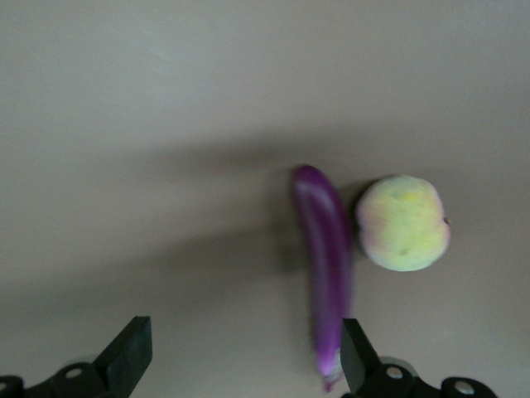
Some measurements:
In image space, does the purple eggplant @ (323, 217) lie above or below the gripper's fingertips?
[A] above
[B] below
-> [A]
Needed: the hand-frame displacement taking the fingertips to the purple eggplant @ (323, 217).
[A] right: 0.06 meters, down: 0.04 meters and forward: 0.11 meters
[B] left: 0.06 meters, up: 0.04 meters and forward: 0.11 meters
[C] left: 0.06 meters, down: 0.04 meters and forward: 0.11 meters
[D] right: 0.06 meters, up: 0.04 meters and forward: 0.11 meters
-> [D]
